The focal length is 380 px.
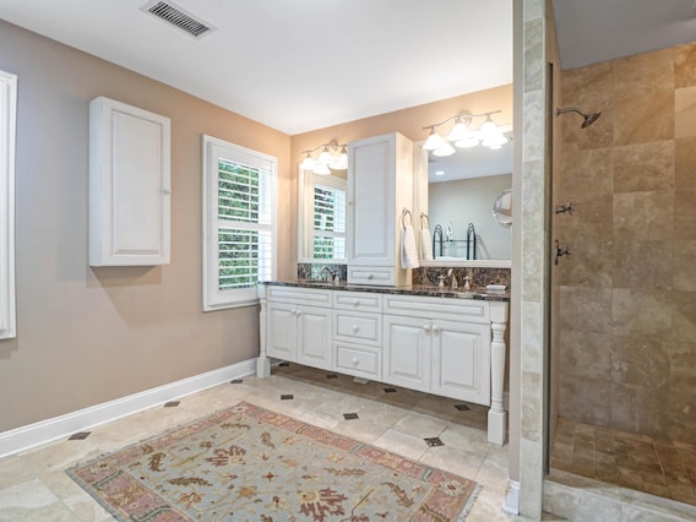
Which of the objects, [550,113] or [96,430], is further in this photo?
[96,430]

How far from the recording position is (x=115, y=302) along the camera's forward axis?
265 centimetres

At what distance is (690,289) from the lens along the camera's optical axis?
226cm

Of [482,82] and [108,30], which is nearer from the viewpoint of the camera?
[108,30]

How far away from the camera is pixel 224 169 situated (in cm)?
338

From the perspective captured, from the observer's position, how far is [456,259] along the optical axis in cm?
316

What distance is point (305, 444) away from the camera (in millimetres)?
2265

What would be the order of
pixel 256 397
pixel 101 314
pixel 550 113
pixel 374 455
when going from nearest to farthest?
pixel 550 113, pixel 374 455, pixel 101 314, pixel 256 397

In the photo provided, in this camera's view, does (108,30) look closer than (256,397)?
Yes

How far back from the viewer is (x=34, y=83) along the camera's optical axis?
7.40 feet

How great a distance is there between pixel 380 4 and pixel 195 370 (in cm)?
296

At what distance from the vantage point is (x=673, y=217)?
2.30m

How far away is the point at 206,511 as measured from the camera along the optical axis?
5.43ft

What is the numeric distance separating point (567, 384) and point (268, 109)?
10.6 ft

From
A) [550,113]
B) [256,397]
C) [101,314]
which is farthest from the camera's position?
[256,397]

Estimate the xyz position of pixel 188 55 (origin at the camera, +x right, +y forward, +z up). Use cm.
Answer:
(-107, 252, 137)

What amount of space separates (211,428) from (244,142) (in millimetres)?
2492

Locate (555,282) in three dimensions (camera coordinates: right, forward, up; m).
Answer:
(1.17, 2.13, -0.12)

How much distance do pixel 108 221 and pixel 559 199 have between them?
292 cm

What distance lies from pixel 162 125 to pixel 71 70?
0.59 meters

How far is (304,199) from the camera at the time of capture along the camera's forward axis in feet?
13.1

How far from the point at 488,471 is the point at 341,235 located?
242cm

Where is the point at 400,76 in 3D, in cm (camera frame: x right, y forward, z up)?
(38, 279, 136)
